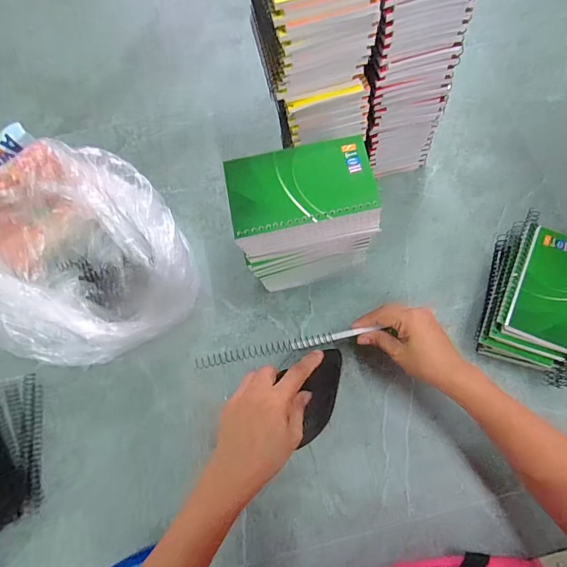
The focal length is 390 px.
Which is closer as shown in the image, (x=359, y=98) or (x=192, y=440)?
(x=359, y=98)

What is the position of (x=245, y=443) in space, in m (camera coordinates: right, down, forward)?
(-0.028, 0.134, 0.322)

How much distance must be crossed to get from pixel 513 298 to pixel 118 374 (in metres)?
0.492

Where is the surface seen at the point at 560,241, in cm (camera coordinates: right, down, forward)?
(31.4, -4.7, 39.6)

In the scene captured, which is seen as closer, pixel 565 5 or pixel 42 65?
pixel 565 5

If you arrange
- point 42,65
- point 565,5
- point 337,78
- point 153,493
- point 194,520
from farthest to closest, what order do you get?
point 42,65
point 565,5
point 153,493
point 337,78
point 194,520

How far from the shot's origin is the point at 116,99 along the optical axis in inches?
28.47

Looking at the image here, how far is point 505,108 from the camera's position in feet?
1.916

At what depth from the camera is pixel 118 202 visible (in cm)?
55.5

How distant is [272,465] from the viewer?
1.049 feet

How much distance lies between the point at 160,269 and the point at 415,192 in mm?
366

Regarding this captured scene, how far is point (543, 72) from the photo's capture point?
1.959 ft

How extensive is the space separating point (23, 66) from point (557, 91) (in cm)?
94.5

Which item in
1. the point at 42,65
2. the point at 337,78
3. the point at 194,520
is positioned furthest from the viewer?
the point at 42,65

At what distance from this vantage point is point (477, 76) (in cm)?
61.5

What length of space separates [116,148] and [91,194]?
0.550 feet

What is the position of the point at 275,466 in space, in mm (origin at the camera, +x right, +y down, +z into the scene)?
(-4, 154, 320)

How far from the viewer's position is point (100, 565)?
46.0cm

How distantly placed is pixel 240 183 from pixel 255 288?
0.203 m

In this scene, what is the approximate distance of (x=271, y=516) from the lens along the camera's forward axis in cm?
43.3

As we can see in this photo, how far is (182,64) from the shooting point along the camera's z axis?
728mm

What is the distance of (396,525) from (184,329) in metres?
0.350
